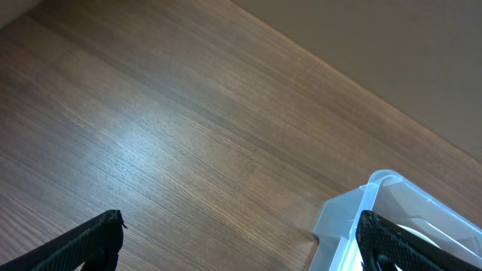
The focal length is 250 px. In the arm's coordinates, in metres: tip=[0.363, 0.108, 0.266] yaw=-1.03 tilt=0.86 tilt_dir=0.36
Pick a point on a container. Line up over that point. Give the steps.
Container: pixel (388, 196)
Where the gripper would land: (201, 230)
Gap right in the image ≈ 0.225 m
Gap up in the image ≈ 0.041 m
Image right, in the arm's axes = (cos(yaw), sin(yaw)) = (cos(-1.03), sin(-1.03)) = (0.515, -0.857)
Image up, in the arm's axes = (-sin(yaw), cos(yaw)) = (0.857, 0.515)
Move = gap right * image right + gap up * image up = 0.225 * (0.515, -0.857) + 0.041 * (0.857, 0.515) = (0.151, -0.172) m
Goal = tip + move = (0.363, 0.108) + (0.151, -0.172) = (0.514, -0.064) m
Distance to move = sqrt(0.151^2 + (-0.172)^2) = 0.229 m
Lined up before the move (within 0.02 m)? 0.229 >= 0.02, so no
